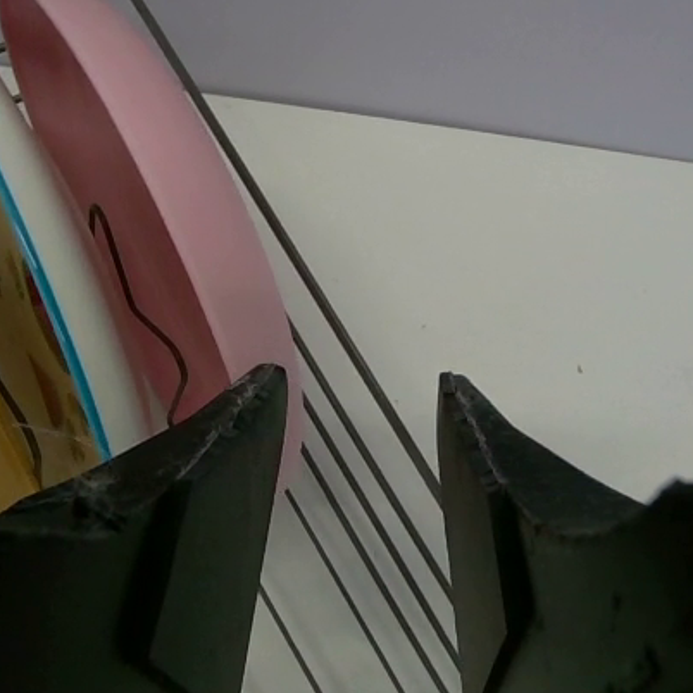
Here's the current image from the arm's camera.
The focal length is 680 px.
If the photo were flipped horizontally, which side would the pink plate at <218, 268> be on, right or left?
right

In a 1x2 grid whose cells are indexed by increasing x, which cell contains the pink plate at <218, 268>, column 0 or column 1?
column 0

